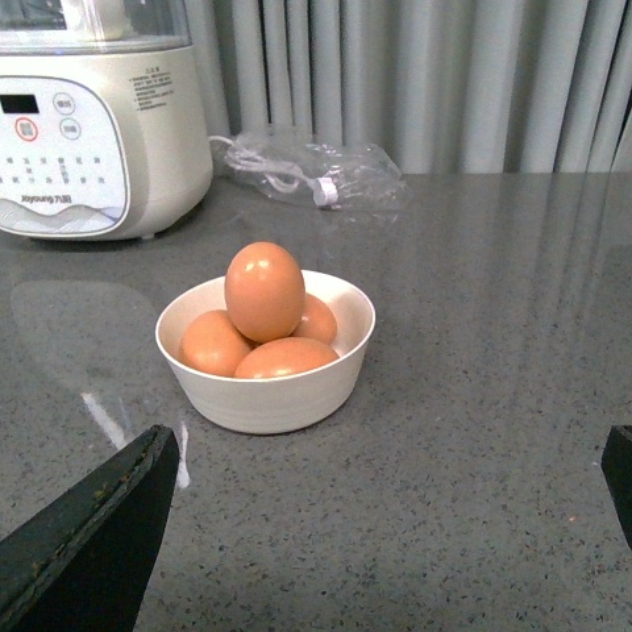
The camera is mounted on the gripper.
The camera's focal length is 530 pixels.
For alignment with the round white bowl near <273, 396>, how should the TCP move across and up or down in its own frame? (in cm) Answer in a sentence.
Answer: It's 4 cm to the left and 9 cm down in the gripper's frame.
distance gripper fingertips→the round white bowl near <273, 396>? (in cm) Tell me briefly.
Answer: approx 15 cm
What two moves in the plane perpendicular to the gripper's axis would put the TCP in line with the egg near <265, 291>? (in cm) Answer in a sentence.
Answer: The sideways and vertical offset from the gripper's axis to the egg near <265, 291> is 5 cm to the left and 5 cm down.
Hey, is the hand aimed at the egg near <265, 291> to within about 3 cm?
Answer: no
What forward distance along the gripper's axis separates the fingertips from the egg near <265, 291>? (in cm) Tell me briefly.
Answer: 16 cm or so.
